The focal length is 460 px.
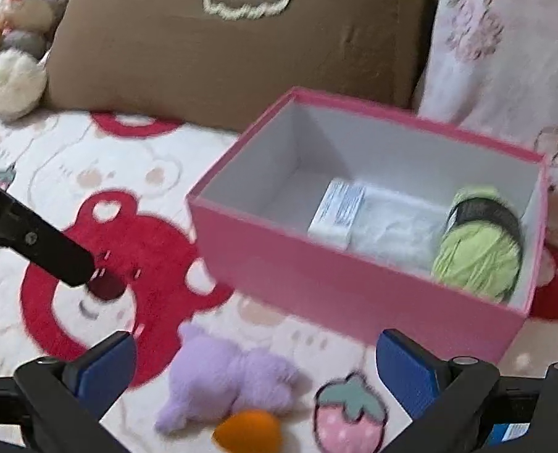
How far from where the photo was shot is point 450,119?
474 millimetres

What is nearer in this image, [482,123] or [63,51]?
[482,123]

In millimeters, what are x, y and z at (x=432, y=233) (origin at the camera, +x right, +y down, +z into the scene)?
(155, 6, 446)

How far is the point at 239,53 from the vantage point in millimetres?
552

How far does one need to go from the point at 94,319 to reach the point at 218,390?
166mm

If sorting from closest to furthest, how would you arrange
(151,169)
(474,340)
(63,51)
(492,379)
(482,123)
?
(492,379) → (474,340) → (482,123) → (151,169) → (63,51)

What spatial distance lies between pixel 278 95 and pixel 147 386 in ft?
1.216

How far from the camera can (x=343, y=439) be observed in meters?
0.332

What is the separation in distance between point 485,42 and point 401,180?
185mm

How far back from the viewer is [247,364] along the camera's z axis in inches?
14.10

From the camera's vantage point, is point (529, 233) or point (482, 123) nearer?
point (529, 233)

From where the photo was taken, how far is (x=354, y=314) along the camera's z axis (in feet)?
1.223

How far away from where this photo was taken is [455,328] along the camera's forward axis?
1.052ft

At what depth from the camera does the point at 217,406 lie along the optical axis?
0.335 metres

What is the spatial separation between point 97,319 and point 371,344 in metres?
0.265

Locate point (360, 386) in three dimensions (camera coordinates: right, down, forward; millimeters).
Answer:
(69, 134, 367)

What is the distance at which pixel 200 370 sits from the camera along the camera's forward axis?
1.156 feet

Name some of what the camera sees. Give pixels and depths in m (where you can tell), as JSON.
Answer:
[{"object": "brown pillow", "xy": [233, 24], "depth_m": 0.543}, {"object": "box", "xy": [356, 301], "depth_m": 0.359}, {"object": "grey rabbit toy", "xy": [23, 12], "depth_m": 0.695}, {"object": "blue packet", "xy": [507, 434]}]
